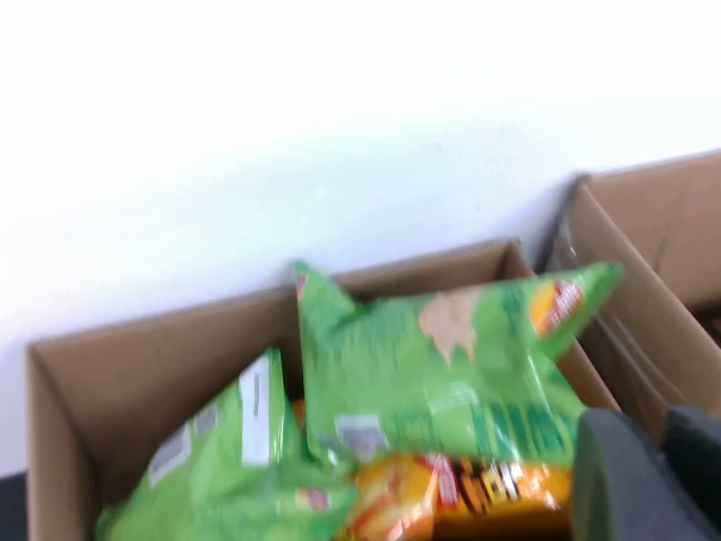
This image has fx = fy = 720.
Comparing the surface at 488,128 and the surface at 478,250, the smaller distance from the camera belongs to the surface at 488,128.
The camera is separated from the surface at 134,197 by 15.0 inches.
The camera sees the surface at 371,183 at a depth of 16.9 inches.
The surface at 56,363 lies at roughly 16.7 inches from the camera.
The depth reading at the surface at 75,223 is 15.1 inches.
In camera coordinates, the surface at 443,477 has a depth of 16.5 inches.
